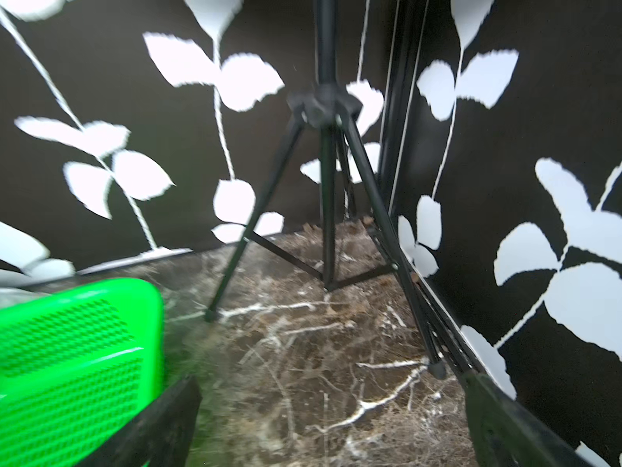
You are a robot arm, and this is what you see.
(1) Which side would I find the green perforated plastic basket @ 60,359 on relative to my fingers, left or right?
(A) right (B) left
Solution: B
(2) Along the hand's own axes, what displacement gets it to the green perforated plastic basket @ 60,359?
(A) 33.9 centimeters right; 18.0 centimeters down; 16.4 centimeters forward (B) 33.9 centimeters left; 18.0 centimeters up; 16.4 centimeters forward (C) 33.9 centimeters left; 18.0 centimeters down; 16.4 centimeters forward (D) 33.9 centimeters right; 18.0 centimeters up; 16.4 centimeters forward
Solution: C
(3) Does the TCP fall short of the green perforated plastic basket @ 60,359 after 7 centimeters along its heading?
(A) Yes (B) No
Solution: A
